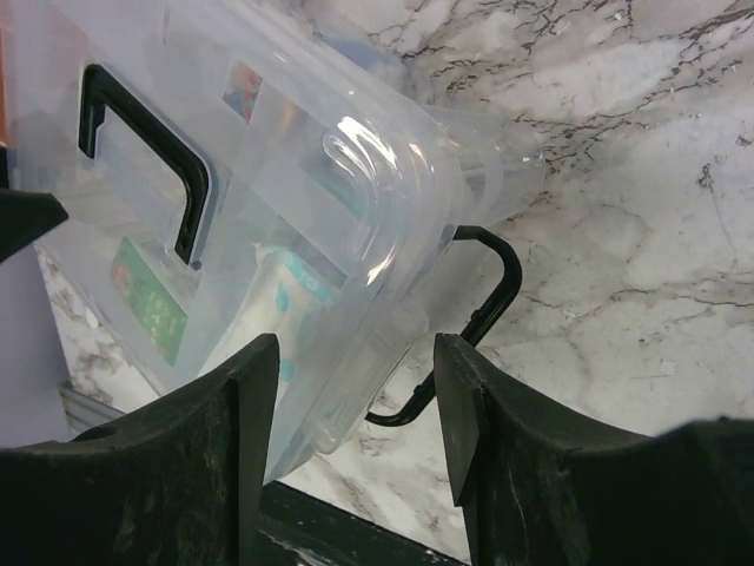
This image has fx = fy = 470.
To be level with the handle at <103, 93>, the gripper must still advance 90 millimeters.
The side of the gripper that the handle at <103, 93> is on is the left.
